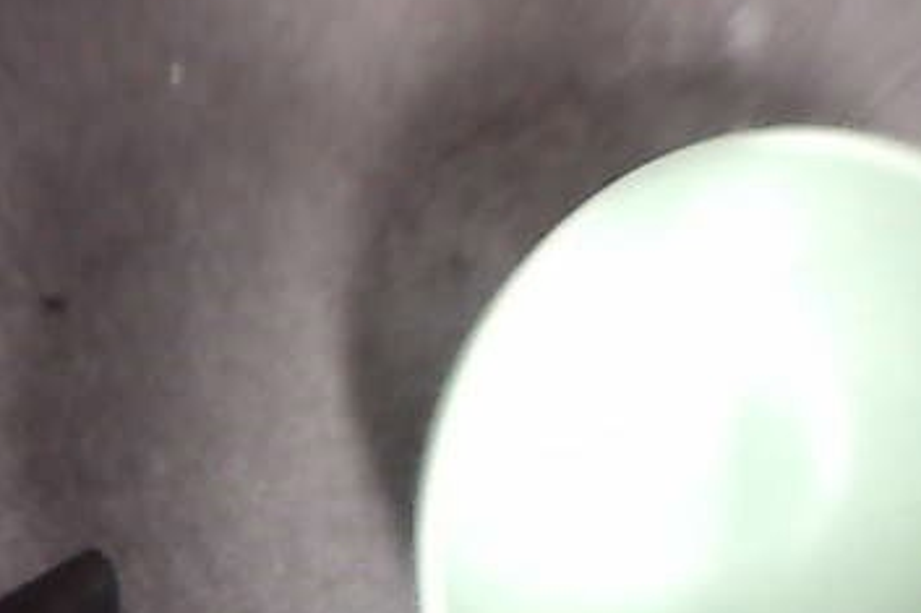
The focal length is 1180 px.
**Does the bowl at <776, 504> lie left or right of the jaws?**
Confirmed: right.

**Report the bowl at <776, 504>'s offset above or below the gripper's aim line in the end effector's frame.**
Go 5.9 centimeters down.

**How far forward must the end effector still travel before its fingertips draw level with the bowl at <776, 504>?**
About 11.5 centimeters, forward only.

